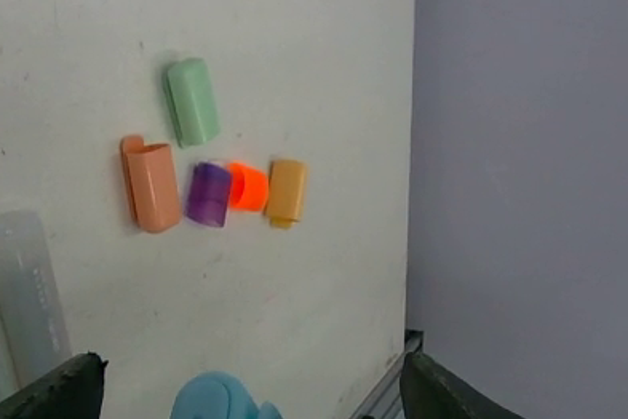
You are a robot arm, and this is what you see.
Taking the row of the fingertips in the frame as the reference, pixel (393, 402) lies below it.
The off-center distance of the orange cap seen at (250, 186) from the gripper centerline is 17mm left.
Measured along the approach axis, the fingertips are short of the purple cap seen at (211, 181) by 173mm.
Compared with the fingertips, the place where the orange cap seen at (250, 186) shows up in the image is higher.
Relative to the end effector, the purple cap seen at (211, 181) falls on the left.
